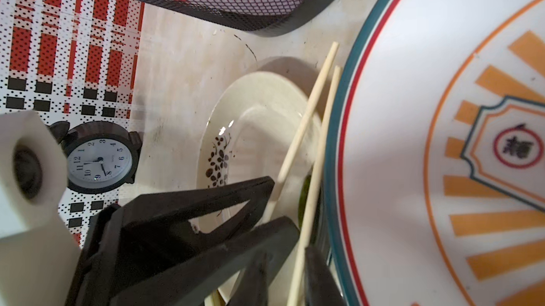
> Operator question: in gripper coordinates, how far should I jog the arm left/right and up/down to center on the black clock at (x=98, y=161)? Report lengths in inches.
Left 11.6 inches, down 5.7 inches.
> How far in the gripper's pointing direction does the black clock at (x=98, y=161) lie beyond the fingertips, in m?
0.274 metres.
